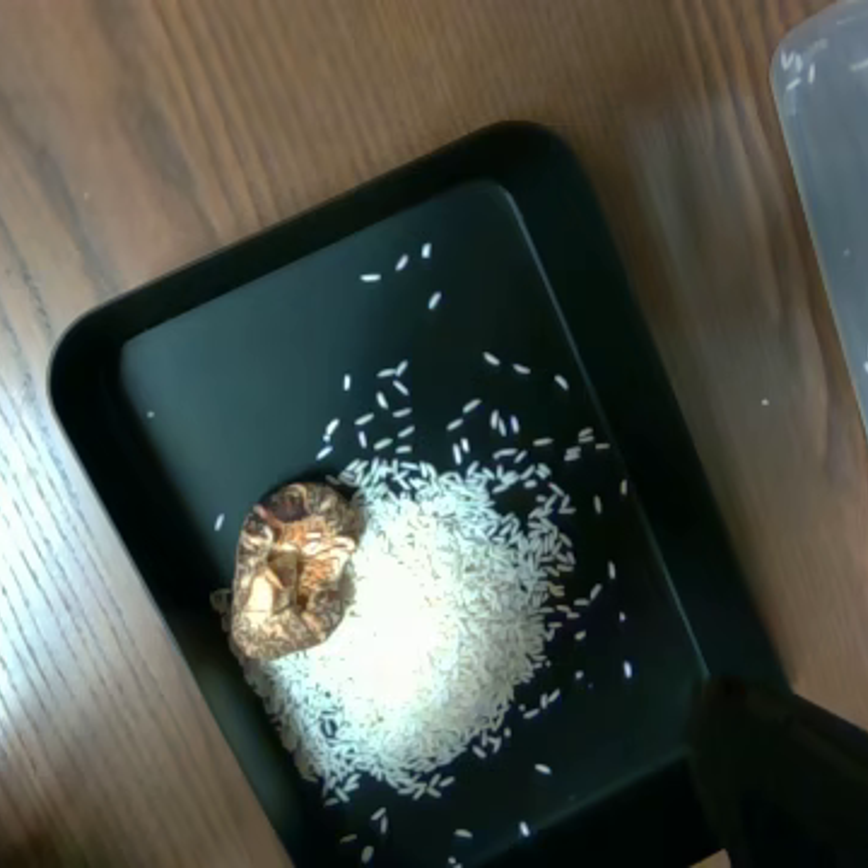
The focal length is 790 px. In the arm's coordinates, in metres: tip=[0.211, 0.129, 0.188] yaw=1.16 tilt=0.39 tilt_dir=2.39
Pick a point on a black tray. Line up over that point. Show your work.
Black tray: pixel (201, 365)
Spot straight below the gripper: (244, 477)
Gap right in the image ≈ -0.015 m
Gap up in the image ≈ 0.040 m
Image right, in the arm's axes = (cos(yaw), sin(yaw)) = (cos(1.16), sin(1.16)) = (0.399, 0.917)
Image up, in the arm's axes = (-sin(yaw), cos(yaw)) = (-0.917, 0.399)
Move = gap right * image right + gap up * image up = -0.015 * (0.399, 0.917) + 0.040 * (-0.917, 0.399) = (-0.043, 0.002) m
Target = tip + move = (0.211, 0.129) + (-0.043, 0.002) = (0.168, 0.131) m
Distance to move = sqrt((-0.043)^2 + 0.002^2) = 0.043 m
Lined up before the move (within 0.02 m)? 0.043 >= 0.02, so no
